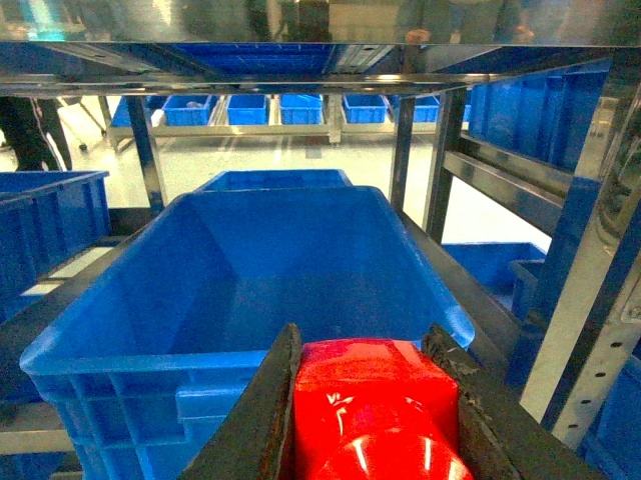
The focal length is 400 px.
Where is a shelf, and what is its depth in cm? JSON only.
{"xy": [601, 331], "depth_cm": 44.5}
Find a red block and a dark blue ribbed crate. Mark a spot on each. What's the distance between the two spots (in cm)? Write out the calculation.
Red block: at (376, 399), depth ~ 7.1 cm
Dark blue ribbed crate: at (250, 271), depth ~ 71.7 cm
Gap across the image ~ 14.1 cm
Depth gap = 71.7 - 7.1 = 64.6 cm
Total distance = sqrt(gap across the image**2 + depth gap**2) = sqrt(14.1**2 + 64.6**2) = 66.1 cm
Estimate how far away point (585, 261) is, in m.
0.35
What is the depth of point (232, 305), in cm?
64.3
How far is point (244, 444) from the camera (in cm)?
6.3
